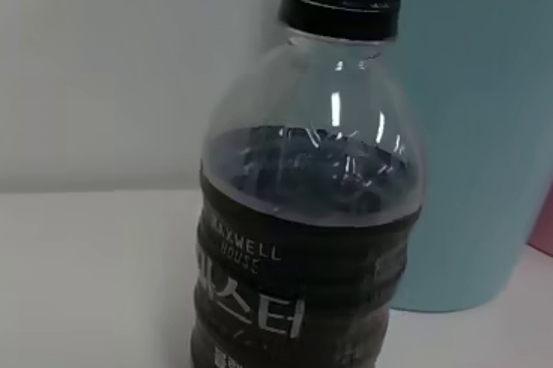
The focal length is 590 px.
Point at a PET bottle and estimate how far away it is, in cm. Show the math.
Position in the image: (304, 236)
Endpoints: (202, 205), (418, 217)
Span in the image = √((418 - 202)² + (217 - 205)²) = 216 px
Actual span ≈ 6.3 cm
Distance = focal length · actual span / span in the image = 590 · 6.3 / 216 = 17.2 cm
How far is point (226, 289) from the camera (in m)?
0.176
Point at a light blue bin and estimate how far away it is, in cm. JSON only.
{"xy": [525, 39], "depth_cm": 25.2}
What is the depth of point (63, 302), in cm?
30.6
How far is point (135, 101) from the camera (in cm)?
38.7
